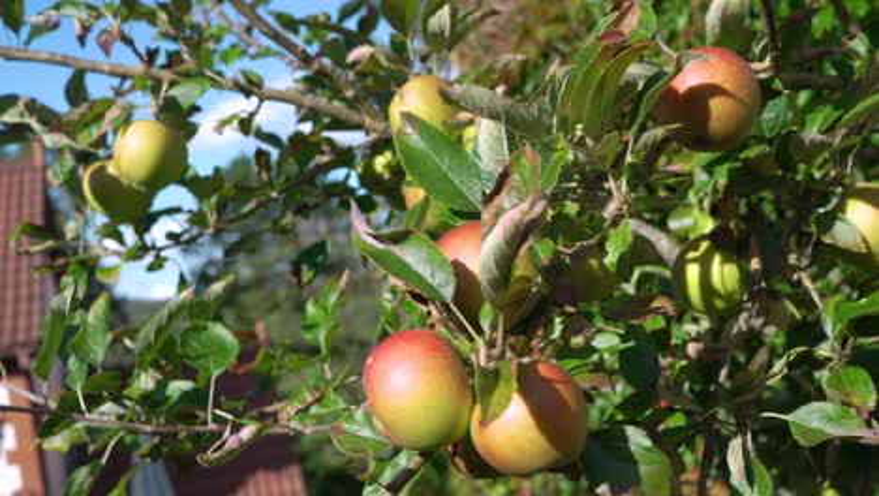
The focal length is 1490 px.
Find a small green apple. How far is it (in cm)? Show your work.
Location: (707, 279)
Edge pixels: (684, 245), (731, 312)
Apparent size = √((731 - 684)² + (312 - 245)²) = 82 px
Physical size ≈ 6.0 cm
Distance from the camera = focal length × physical size / apparent size = 1490 × 6.0 / 82 = 109.0 cm
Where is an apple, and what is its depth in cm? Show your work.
Location: (417, 389)
Edge pixels: (393, 335), (442, 446)
Apparent size = √((442 - 393)² + (446 - 335)²) = 121 px
Physical size ≈ 7.1 cm
Distance from the camera = focal length × physical size / apparent size = 1490 × 7.1 / 121 = 87.4 cm
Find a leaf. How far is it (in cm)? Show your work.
Location: (506, 247)
Edge pixels: (483, 295), (532, 196)
Apparent size = √((532 - 483)² + (295 - 196)²) = 110 px
Physical size ≈ 6.1 cm
Distance from the camera = focal length × physical size / apparent size = 1490 × 6.1 / 110 = 82.6 cm
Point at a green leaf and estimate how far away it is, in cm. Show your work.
Location: (406, 258)
Edge pixels: (352, 222), (453, 288)
Apparent size = √((453 - 352)² + (288 - 222)²) = 121 px
Physical size ≈ 7.0 cm
Distance from the camera = focal length × physical size / apparent size = 1490 × 7.0 / 121 = 86.2 cm
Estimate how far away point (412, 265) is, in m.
0.865
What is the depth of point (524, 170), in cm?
83.2
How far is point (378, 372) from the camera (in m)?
0.886
